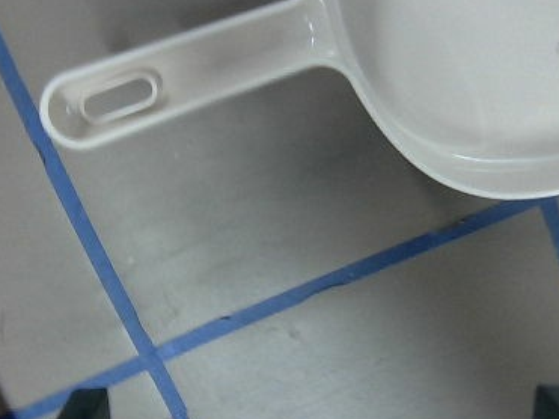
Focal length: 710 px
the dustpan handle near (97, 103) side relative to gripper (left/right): Left.
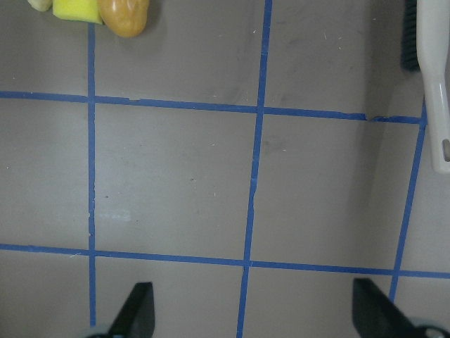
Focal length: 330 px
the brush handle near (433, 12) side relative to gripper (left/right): Right.
